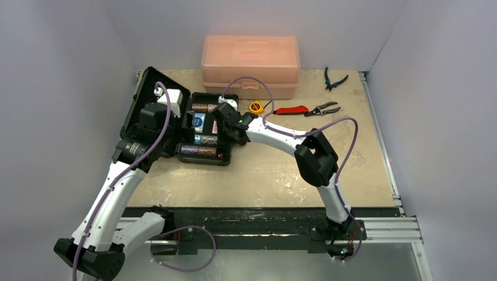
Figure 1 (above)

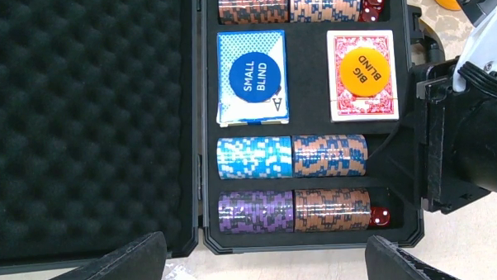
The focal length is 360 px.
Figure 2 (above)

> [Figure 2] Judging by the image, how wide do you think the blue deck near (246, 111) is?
Approx. 6.4 centimeters
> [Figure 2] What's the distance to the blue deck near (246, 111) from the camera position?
Approx. 33.6 centimeters
